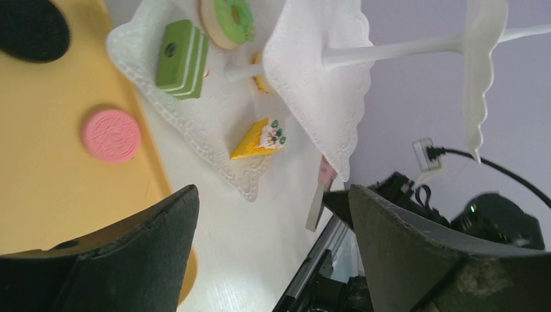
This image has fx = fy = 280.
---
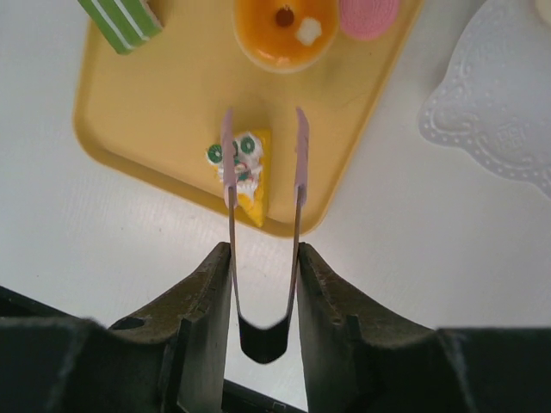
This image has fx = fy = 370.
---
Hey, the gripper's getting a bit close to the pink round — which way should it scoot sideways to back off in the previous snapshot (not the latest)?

right

